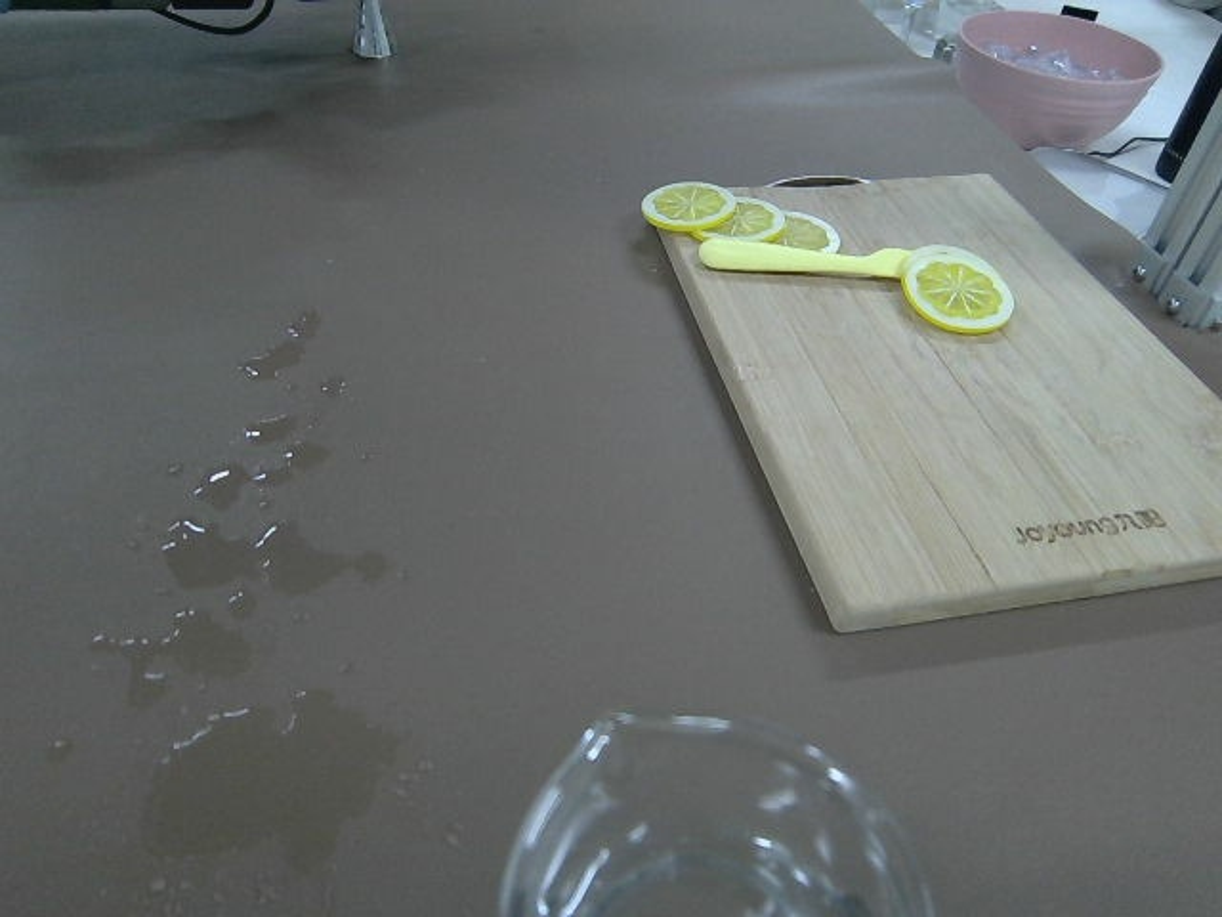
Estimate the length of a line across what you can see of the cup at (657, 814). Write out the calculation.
True size ≈ 12.1 cm
Edge pixels: (527, 814), (888, 814)
Apparent size = 888 − 527 = 361 px
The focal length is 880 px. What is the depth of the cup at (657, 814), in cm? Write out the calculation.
Distance from the camera = focal length × true size / apparent size = 880 × 12.1 / 361 = 29.5 cm
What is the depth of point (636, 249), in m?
0.55
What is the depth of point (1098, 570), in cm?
35.6
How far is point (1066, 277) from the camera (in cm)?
51.4
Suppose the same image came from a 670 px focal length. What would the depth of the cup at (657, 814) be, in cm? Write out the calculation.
Distance from the camera = focal length × true size / apparent size = 670 × 12.1 / 361 = 22.5 cm
